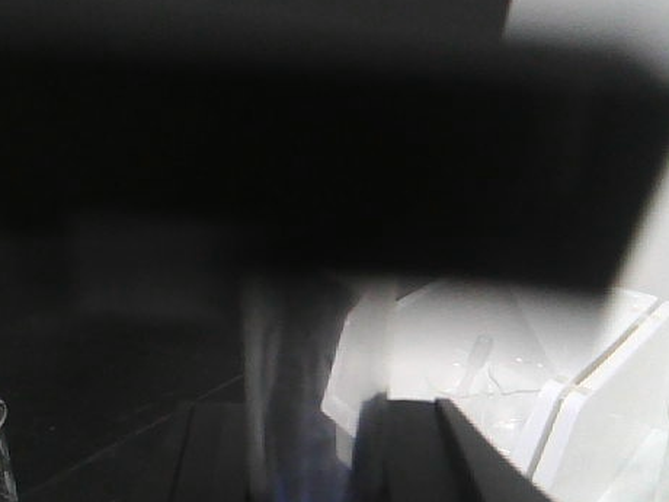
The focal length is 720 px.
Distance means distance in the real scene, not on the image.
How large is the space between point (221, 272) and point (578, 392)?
0.407 metres

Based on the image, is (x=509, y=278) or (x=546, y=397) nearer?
(x=509, y=278)

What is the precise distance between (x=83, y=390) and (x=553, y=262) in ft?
2.158

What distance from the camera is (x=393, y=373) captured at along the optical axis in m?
0.561

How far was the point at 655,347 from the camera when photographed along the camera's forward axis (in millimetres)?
550

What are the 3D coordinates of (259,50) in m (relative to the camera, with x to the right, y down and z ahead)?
(-0.009, -0.024, 0.085)

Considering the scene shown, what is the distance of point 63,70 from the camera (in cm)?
7.9

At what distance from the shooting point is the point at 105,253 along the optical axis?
103 millimetres

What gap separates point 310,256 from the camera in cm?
9.5

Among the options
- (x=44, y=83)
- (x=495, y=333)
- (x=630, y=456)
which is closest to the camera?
(x=44, y=83)

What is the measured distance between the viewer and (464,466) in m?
0.088

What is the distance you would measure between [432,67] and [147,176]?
0.036 meters

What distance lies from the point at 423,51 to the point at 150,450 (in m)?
0.551

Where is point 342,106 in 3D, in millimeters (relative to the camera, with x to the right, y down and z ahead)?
(1, -17, 84)

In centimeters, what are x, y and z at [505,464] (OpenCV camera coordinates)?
(2.1, 2.7, 9.0)

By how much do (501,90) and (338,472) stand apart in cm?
5.6

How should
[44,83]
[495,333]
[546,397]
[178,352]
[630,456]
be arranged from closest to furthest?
1. [44,83]
2. [546,397]
3. [630,456]
4. [495,333]
5. [178,352]

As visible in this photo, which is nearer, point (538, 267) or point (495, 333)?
point (538, 267)

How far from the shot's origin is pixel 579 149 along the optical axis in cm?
8.4

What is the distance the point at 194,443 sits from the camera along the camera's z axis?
0.318 feet

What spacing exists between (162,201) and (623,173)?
5.6 centimetres

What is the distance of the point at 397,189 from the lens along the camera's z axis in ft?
0.282
